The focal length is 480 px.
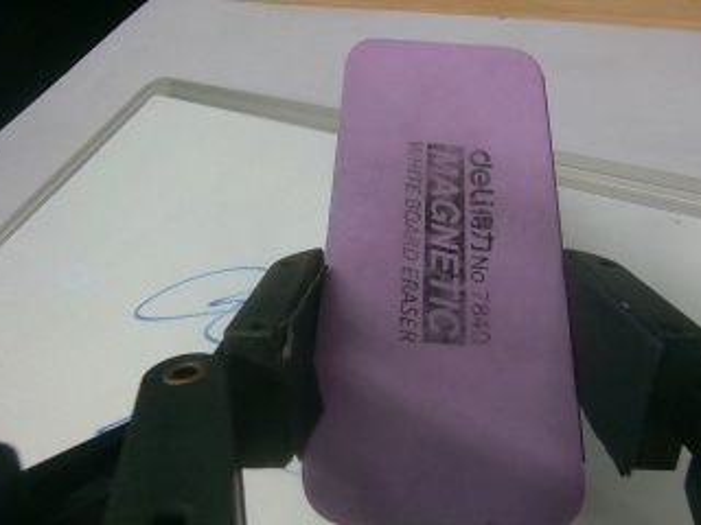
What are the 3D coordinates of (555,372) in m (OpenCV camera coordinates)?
(0.036, 0.019, 0.080)

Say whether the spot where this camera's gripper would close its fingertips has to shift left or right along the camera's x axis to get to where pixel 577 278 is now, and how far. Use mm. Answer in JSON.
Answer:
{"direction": "right", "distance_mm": 22}

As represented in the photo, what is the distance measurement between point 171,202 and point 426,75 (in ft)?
0.72

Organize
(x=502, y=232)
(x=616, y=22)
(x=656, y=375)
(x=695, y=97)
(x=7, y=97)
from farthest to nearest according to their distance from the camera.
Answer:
(x=7, y=97) → (x=616, y=22) → (x=695, y=97) → (x=502, y=232) → (x=656, y=375)

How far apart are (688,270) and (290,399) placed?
0.502ft

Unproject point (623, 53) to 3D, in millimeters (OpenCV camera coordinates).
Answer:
(142, -109, 235)

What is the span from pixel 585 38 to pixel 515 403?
0.25 meters

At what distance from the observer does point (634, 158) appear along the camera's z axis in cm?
19.8

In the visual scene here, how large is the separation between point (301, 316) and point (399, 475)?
31 millimetres

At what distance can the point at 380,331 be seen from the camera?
0.09 meters

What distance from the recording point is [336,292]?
9.0cm

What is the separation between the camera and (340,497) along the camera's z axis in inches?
3.13

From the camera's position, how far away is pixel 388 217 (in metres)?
0.09

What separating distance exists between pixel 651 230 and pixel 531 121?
10.4cm

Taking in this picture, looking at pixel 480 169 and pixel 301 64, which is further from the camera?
pixel 301 64

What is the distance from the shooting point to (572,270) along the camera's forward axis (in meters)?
0.08

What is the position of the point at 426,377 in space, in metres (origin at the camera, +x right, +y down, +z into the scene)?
(0.013, 0.020, 0.082)

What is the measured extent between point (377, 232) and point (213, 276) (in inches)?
6.60

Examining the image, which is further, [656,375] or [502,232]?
[502,232]

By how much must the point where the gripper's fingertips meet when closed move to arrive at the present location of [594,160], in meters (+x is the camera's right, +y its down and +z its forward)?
(0.085, -0.050, 0.082)

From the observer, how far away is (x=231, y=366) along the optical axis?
7.1cm

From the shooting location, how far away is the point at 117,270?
27.4 centimetres

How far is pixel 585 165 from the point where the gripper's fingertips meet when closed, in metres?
0.12

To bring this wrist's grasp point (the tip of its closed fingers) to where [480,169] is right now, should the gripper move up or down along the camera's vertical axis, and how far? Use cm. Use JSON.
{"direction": "up", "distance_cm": 2.5}

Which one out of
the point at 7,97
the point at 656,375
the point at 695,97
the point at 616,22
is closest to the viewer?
the point at 656,375

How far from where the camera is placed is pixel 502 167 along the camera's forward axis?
0.310ft

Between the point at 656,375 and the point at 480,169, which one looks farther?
the point at 480,169
